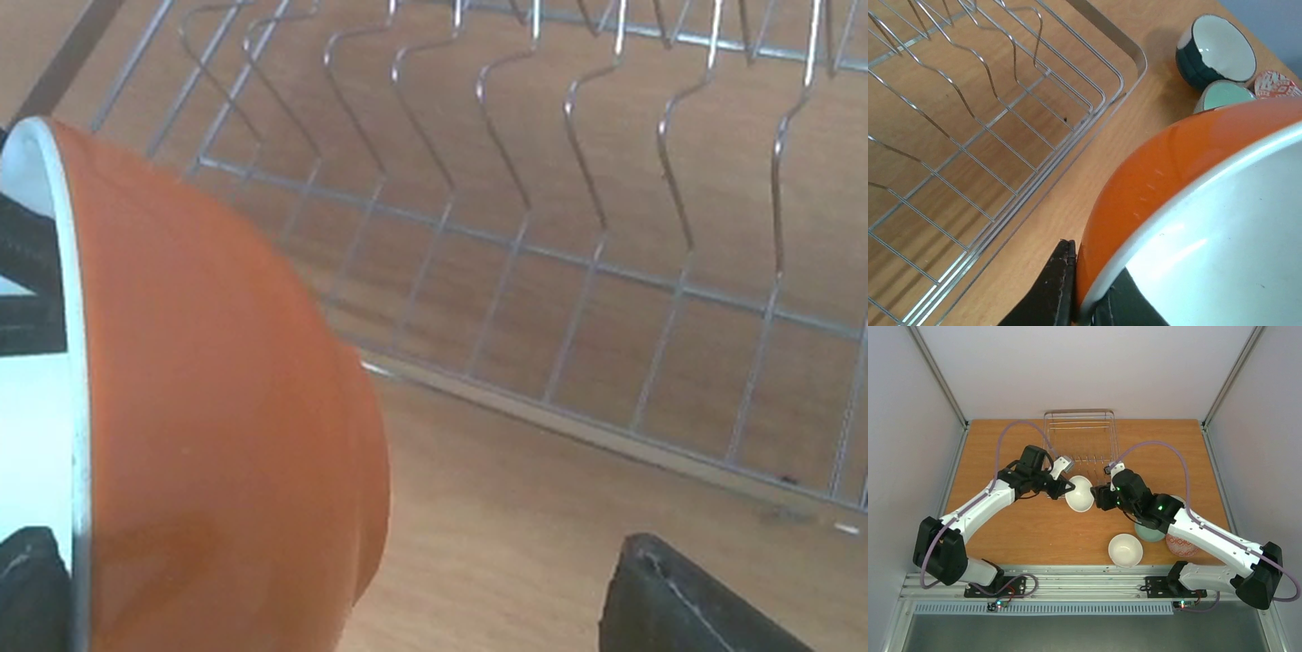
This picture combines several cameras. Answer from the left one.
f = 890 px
Measured against the claw, the orange bowl near (220, 410) lies left.
